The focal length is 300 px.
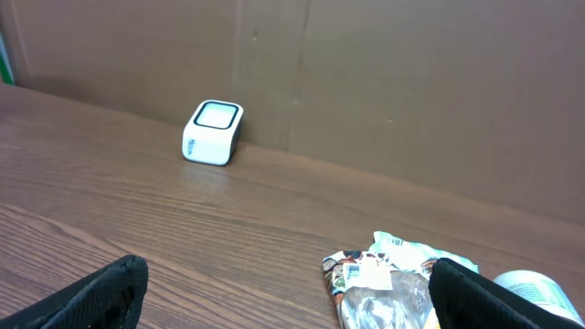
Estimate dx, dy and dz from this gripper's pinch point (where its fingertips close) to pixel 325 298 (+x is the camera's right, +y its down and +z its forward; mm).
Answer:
(38, 107, 216)

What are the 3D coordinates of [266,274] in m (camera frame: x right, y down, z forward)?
(-0.026, 0.123, 0.328)

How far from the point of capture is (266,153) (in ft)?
2.046

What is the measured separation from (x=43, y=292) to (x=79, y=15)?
0.681 m

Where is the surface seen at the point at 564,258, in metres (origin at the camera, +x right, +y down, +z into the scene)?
(0.402, 0.139, 0.431)

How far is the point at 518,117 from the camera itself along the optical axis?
0.504 meters

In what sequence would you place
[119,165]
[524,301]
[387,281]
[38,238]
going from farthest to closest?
[119,165] > [38,238] > [387,281] > [524,301]

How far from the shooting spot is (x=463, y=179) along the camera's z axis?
56.9 cm

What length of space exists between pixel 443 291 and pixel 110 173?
511 millimetres

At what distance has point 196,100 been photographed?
0.677 metres

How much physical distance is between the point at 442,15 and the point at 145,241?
21.86 inches

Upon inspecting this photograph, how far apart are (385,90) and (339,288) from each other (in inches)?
15.17

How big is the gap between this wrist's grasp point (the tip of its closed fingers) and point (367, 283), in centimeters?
22.6

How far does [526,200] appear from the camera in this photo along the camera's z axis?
1.805 ft

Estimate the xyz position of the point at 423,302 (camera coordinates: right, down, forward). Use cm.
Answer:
(12.7, 13.2, 27.9)

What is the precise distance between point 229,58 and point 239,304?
491 mm

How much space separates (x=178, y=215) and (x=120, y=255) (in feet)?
0.296

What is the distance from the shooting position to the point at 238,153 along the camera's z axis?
0.605 meters

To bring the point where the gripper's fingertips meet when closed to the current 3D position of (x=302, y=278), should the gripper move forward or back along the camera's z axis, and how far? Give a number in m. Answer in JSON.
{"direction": "forward", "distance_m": 0.236}

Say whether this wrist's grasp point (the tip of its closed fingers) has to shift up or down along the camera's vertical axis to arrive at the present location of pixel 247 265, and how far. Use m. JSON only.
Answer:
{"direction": "down", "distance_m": 0.081}

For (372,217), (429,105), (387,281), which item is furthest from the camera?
(429,105)

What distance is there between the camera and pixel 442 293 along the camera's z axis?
87 millimetres

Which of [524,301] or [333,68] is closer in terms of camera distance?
[524,301]

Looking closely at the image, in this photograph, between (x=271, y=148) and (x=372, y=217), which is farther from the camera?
(x=271, y=148)

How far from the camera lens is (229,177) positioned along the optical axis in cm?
51.4

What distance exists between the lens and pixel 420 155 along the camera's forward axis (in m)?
0.576

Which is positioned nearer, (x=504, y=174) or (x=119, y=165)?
(x=119, y=165)
